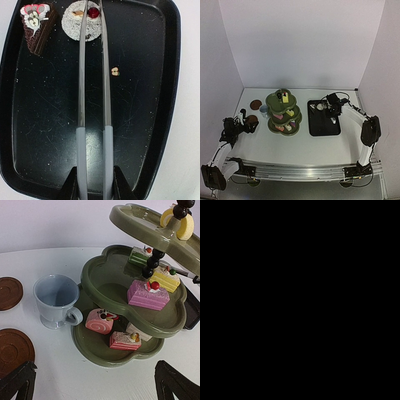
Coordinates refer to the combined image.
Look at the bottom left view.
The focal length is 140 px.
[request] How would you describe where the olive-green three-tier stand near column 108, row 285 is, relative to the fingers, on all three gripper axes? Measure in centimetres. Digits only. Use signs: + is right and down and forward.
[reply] [+2.2, -0.1, +16.9]
